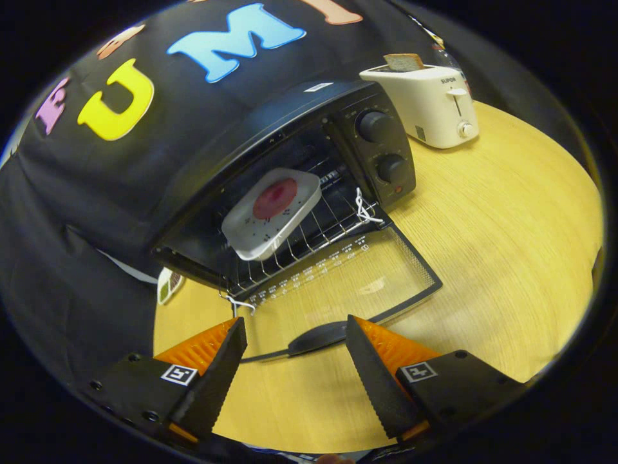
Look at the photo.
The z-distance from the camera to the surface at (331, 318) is 23 centimeters.
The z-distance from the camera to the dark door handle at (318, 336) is 21 centimeters.
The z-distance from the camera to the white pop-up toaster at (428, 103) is 20 centimeters.
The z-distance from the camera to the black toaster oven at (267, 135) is 15 centimeters.
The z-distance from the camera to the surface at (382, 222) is 24 centimeters.
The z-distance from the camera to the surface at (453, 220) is 22 centimeters.
